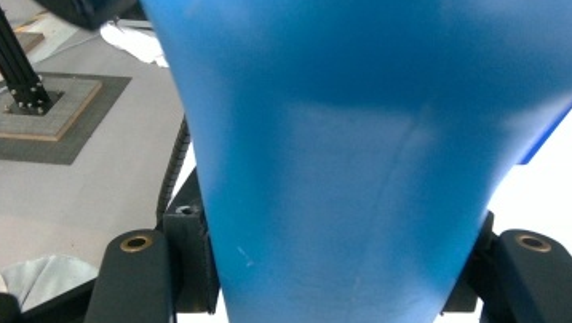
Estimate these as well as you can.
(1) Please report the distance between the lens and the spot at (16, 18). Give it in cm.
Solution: It's roughly 205.8 centimeters from the lens.
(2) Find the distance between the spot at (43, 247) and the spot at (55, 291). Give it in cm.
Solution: Looks like 79.0 centimeters.
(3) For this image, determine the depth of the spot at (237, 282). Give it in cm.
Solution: About 7.2 centimeters.
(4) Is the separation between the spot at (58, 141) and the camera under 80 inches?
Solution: Yes.
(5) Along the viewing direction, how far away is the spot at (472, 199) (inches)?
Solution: I'd estimate 2.1 inches.
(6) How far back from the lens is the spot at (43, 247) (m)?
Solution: Maybe 1.014 meters.
